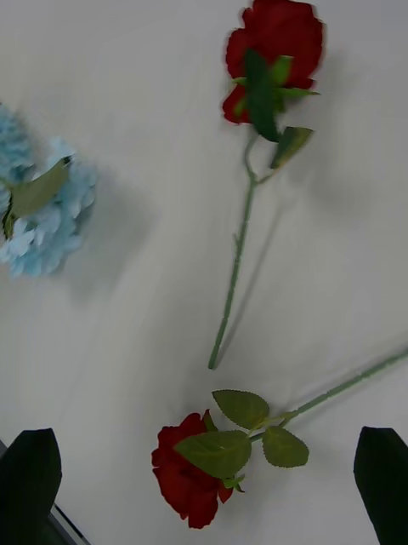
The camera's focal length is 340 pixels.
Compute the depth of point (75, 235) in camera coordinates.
Somewhere near 44.0cm.
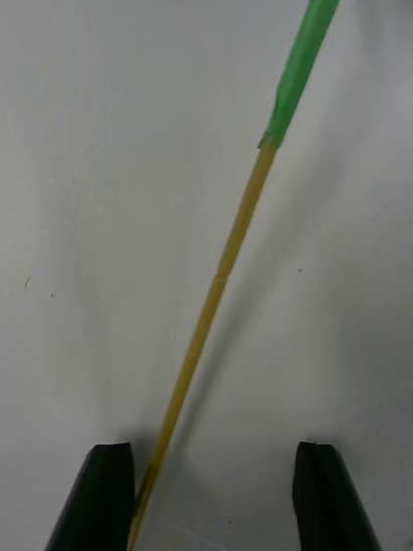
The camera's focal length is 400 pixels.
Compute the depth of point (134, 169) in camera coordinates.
Somewhere near 10.6cm.
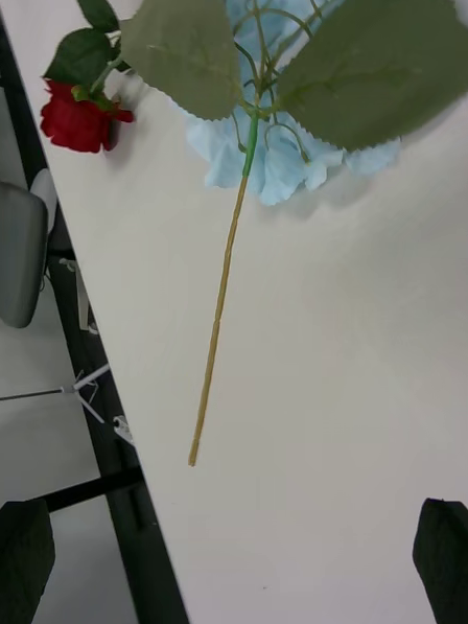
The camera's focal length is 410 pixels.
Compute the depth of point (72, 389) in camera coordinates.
Somewhere near 195.1cm.
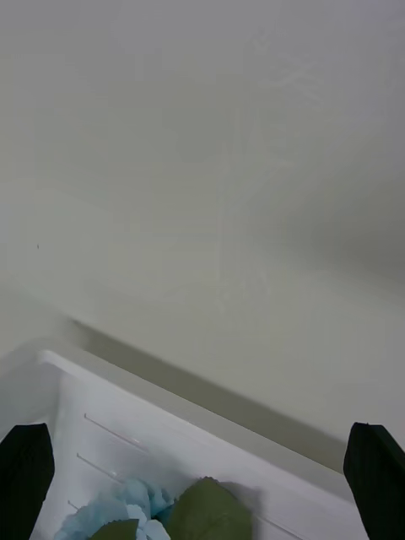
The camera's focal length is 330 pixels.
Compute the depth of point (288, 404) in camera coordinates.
Somewhere near 25.9cm.
